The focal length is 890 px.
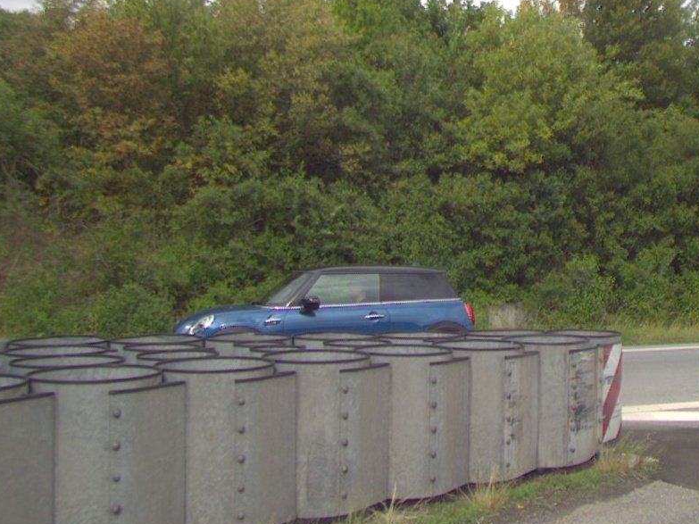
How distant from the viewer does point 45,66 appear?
2095 cm

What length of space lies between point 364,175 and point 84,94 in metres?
6.50

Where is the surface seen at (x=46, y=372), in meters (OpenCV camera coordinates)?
(-1.34, 0.48, 4.15)

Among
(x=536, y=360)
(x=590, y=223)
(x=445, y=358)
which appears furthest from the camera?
(x=590, y=223)

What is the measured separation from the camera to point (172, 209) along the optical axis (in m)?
19.2

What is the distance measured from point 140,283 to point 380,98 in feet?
23.5

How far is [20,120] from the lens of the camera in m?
19.8

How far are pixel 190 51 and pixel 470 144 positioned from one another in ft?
21.5

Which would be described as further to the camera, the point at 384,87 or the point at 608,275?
the point at 384,87

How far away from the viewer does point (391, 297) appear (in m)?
10.6

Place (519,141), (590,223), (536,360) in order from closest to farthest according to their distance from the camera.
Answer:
1. (536,360)
2. (519,141)
3. (590,223)

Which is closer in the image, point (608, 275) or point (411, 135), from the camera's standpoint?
point (608, 275)

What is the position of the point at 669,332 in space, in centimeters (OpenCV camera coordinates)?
(603, 128, 1622)

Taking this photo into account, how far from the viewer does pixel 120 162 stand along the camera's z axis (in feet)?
69.1

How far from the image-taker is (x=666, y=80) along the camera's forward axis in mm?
22420

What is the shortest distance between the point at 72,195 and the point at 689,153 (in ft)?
46.2

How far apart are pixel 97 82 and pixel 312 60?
185 inches

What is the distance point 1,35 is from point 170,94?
15.5ft

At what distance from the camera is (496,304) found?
19427 mm

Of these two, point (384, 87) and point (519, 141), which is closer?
point (519, 141)

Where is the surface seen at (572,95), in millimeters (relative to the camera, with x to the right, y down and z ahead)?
(5139, -3675, 19893)

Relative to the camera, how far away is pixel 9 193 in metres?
19.0

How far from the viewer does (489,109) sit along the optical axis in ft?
71.0
